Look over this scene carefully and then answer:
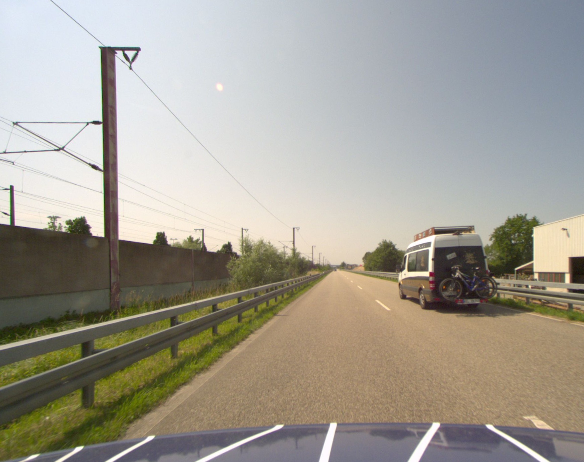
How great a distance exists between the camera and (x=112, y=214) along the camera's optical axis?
14.8 metres

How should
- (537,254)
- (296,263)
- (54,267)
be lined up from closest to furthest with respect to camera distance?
(54,267)
(537,254)
(296,263)

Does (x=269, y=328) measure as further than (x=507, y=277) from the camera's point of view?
Yes

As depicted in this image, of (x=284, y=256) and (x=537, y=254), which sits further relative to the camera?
(x=537, y=254)

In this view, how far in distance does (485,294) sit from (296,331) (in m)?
5.02

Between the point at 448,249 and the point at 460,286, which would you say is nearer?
the point at 460,286

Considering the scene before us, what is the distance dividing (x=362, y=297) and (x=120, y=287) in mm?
11698

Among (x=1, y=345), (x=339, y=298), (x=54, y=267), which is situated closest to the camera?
(x=1, y=345)

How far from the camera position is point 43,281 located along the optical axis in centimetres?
1145

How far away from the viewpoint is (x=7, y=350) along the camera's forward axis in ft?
27.4

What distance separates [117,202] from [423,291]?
13.7 m

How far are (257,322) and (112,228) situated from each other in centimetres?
893

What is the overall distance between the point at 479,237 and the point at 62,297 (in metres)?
14.1

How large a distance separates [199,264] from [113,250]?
8.61 meters

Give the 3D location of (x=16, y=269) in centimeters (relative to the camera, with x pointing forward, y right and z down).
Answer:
(1065, -836, 129)

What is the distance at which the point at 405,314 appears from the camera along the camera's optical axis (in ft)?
31.5

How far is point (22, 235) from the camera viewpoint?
11.0 metres

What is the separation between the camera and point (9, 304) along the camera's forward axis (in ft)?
33.8

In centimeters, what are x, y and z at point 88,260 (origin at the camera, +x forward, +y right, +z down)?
(1335, -792, 130)

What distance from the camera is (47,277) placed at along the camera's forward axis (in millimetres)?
11602

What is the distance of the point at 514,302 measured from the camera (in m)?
6.84

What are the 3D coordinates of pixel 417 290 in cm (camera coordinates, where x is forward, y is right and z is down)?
(1061, 475, 218)

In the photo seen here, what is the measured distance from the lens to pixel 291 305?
1396 centimetres
